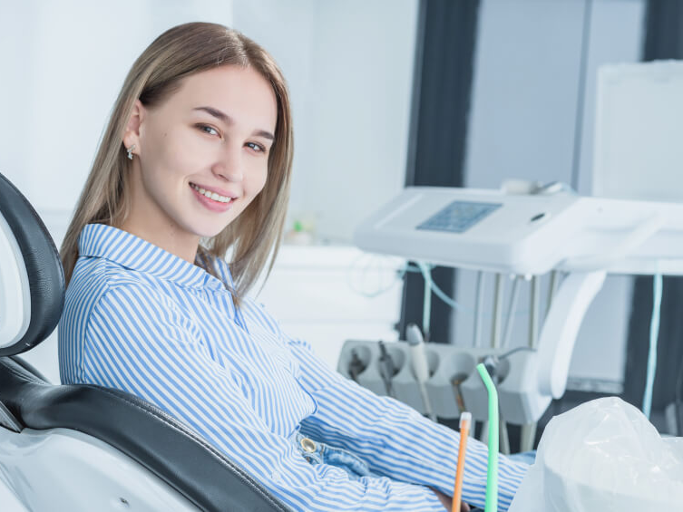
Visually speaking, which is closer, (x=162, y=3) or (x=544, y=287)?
(x=162, y=3)

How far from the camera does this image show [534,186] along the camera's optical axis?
194cm

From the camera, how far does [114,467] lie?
70 cm

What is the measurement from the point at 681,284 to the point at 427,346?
72.3 inches

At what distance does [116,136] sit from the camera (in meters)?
1.12

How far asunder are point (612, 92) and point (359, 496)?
5.26ft

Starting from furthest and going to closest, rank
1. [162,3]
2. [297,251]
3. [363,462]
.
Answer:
[297,251] > [162,3] > [363,462]

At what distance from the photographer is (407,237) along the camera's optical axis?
1.82 meters

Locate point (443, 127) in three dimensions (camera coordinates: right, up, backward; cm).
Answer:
(44, 56, -340)

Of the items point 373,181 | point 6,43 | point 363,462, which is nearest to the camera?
point 363,462

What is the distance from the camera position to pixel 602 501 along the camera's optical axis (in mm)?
700

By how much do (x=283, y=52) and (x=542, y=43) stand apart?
1.13 m

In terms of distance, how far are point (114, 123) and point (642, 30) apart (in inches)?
106

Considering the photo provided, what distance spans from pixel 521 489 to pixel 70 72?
1.87m

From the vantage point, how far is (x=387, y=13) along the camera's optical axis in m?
3.54

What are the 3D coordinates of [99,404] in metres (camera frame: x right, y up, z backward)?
(-0.22, -0.14, -0.71)

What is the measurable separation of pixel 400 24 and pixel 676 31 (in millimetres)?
1135

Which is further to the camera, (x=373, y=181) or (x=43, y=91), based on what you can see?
(x=373, y=181)

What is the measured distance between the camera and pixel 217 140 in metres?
1.11

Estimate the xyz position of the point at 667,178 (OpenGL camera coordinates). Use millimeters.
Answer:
(890, 213, -2163)

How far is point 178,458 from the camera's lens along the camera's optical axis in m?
0.71

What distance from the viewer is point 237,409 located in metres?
0.89

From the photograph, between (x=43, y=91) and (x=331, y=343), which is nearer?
(x=43, y=91)
